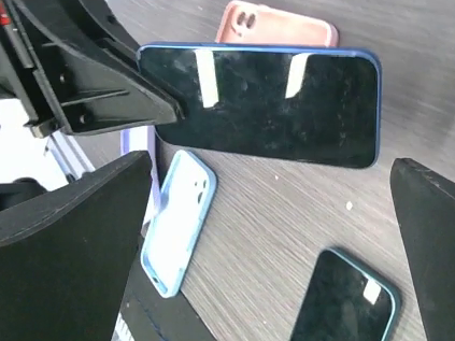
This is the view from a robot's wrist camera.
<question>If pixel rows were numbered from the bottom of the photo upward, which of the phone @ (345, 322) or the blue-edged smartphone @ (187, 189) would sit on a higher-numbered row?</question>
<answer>the blue-edged smartphone</answer>
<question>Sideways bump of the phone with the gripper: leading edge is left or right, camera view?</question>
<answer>right</answer>
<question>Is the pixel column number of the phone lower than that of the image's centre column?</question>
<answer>no</answer>
